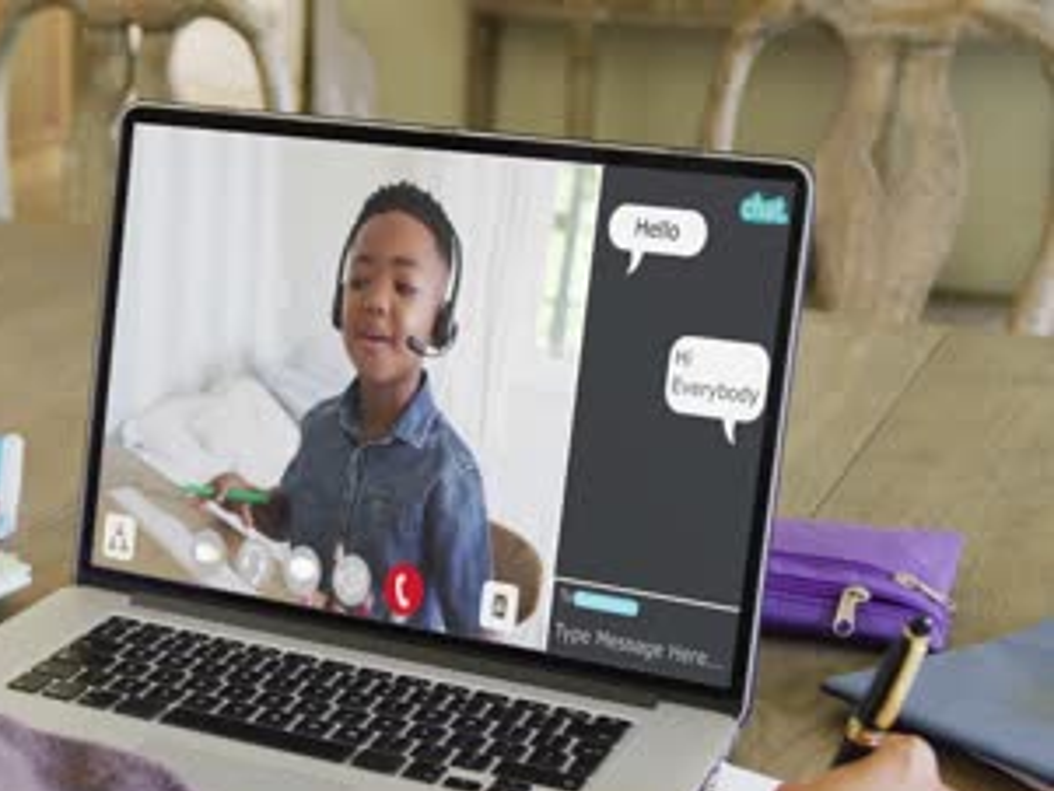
Give me the longest visible dimension of the laptop keyboard. I need it in centimetres.
26 cm

In this picture, how far from the camera is the laptop keyboard in centimetres?
140 cm

